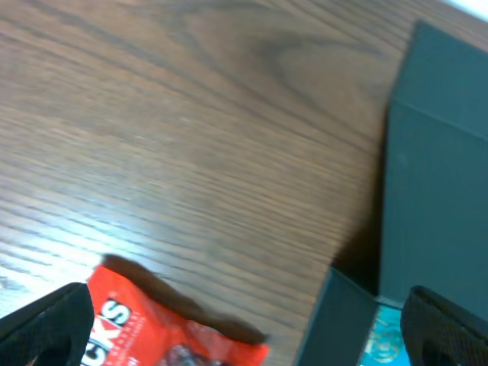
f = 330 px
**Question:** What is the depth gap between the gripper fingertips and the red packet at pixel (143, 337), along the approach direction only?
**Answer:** 106 mm

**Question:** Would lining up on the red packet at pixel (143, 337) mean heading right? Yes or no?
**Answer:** No

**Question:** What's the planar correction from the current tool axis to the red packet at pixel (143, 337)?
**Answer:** 78 mm left, 146 mm down

